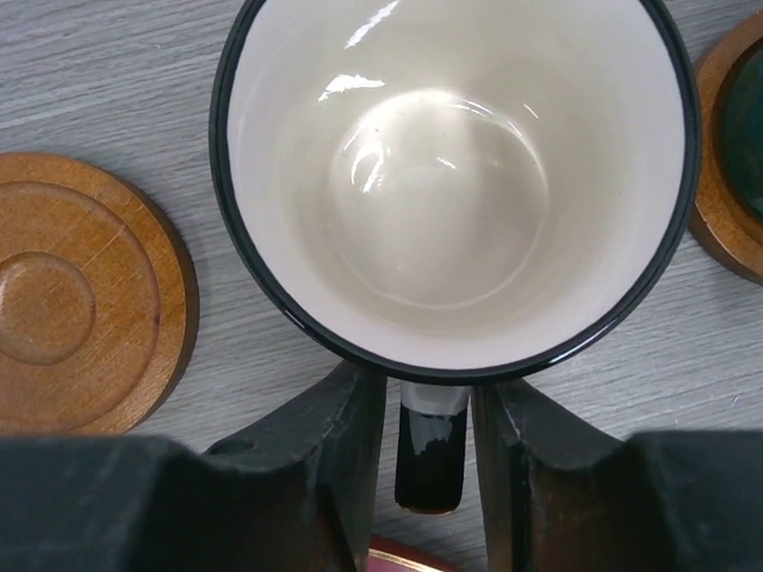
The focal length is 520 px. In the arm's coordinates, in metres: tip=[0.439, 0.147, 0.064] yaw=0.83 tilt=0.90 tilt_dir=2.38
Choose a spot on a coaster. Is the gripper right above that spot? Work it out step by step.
Coaster: pixel (69, 286)
Spot straight below the gripper: (426, 354)
Offset right in the picture ≈ -0.128 m
Offset up in the picture ≈ 0.021 m
Picture right, in the arm's axes = (cos(yaw), sin(yaw)) = (cos(0.83), sin(0.83)) = (0.675, 0.738)
Picture up, in the arm's axes = (-sin(yaw), cos(yaw)) = (-0.738, 0.675)
Move = offset right × picture right + offset up × picture up = -0.128 × (0.675, 0.738) + 0.021 × (-0.738, 0.675) = (-0.102, -0.080) m
Goal = tip + move = (0.439, 0.147) + (-0.102, -0.080) = (0.337, 0.067) m
Distance to move = √((-0.102)² + (-0.080)²) = 0.130 m
Lined up (within 0.02 m)? 0.130 ≥ 0.02, so no
